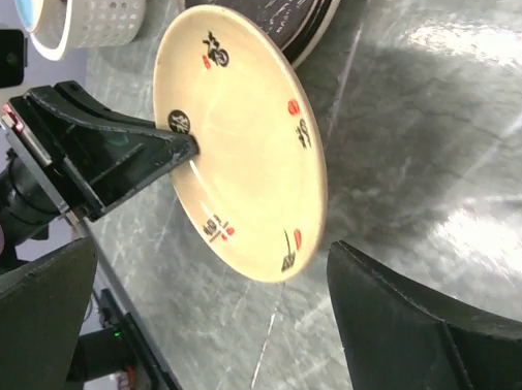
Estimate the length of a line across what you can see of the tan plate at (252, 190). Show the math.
Physical span ≈ 14.3 cm
Opposite edges: (204, 5), (278, 280)
Apparent span = √((278 - 204)² + (280 - 5)²) = 285 px
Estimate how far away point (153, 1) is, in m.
0.421
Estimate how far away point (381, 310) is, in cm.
9.6
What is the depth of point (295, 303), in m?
0.282
